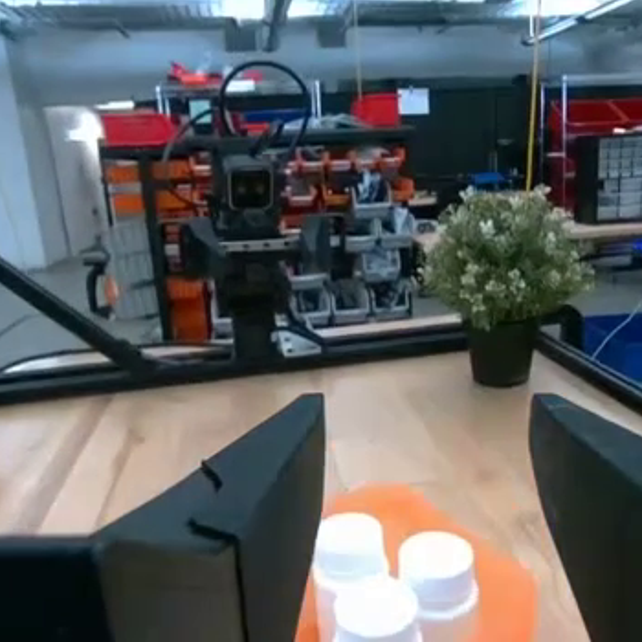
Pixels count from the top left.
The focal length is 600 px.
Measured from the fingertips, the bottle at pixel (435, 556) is 0.201 meters away.
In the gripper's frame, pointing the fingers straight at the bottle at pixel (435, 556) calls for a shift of 0.022 meters to the right and 0.153 meters down.
